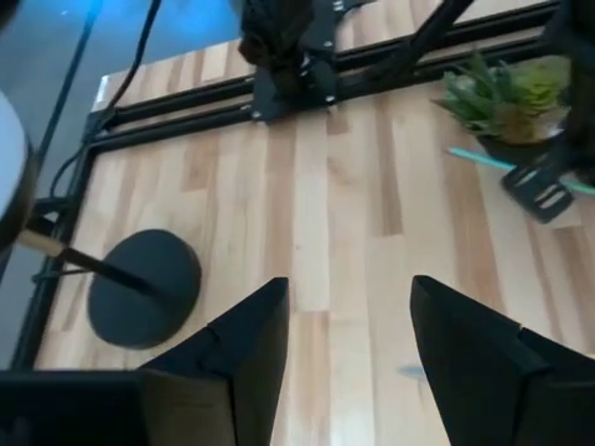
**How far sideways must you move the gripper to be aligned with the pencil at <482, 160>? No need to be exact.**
18 cm right.

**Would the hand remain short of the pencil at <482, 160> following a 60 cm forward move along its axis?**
No.

